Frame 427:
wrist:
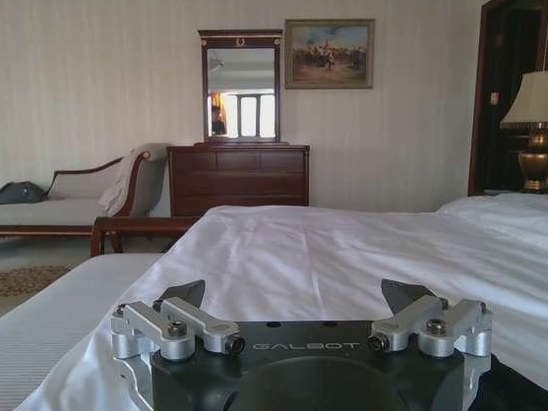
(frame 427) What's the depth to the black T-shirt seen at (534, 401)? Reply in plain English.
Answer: It's about 1.4 ft away.
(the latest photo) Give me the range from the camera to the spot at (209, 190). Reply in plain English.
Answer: Maybe 10.3 ft.
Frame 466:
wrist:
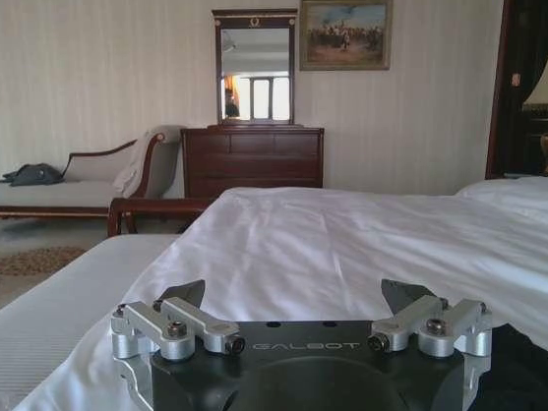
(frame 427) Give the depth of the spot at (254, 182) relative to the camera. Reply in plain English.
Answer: Looks like 10.3 ft.
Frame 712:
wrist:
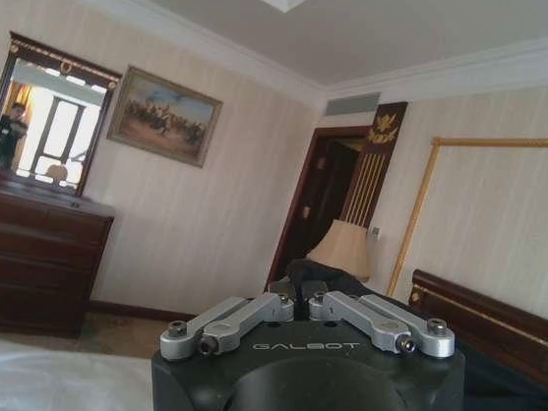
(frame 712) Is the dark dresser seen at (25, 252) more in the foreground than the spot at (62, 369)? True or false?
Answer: false
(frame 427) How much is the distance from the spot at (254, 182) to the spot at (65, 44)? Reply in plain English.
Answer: roughly 7.0 ft
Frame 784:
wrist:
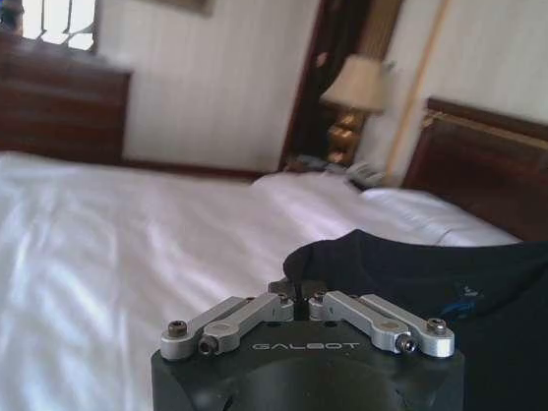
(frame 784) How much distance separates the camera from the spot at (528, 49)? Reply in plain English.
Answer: 5.9 ft or so.
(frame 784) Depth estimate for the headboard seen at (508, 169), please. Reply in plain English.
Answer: It's about 6.0 ft away.
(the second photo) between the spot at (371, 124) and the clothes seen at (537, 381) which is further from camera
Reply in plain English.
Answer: The spot at (371, 124), I'd say.
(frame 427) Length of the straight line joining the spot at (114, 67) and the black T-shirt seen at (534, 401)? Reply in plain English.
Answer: Straight line: 12.3 ft.
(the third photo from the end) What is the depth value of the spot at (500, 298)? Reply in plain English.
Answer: About 2.2 ft.
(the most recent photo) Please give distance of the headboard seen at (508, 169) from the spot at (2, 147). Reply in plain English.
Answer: Just about 9.8 ft.
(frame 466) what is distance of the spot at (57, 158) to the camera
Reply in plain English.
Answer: It's roughly 11.9 ft from the lens.
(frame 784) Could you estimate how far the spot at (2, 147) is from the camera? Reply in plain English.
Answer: Roughly 8.3 ft from the viewpoint.
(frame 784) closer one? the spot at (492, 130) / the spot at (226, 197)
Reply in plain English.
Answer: The spot at (226, 197) is in front.
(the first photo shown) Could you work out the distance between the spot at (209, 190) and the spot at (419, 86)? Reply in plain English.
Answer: I'd say 6.9 ft.
